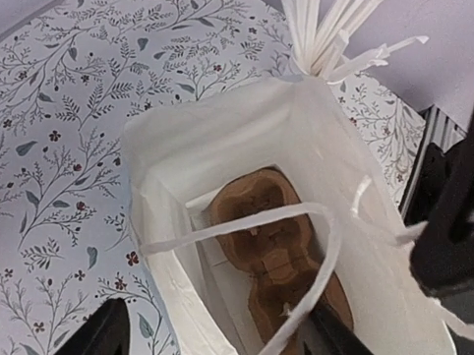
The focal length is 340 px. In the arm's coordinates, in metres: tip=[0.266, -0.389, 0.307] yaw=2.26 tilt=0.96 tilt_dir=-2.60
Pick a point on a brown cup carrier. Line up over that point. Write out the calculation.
Brown cup carrier: at (279, 253)
Spot straight below the gripper: (183, 314)
Offset right in the picture ~ 0.125 m
Offset up in the picture ~ 0.067 m
Picture right, in the arm's axes = (cos(yaw), sin(yaw)) = (cos(2.26), sin(2.26)) = (-0.636, 0.772)
Picture up, in the arm's axes = (-sin(yaw), cos(yaw)) = (-0.772, -0.636)
Move = offset right * picture right + offset up * picture up = 0.125 * (-0.636, 0.772) + 0.067 * (-0.772, -0.636) = (-0.131, 0.054) m
New position = tip + move = (0.266, -0.389) + (-0.131, 0.054) = (0.135, -0.335) m
Distance to move = sqrt((-0.131)**2 + 0.054**2) = 0.142 m
Lined up already (within 0.02 m)? 0.142 >= 0.02, so no
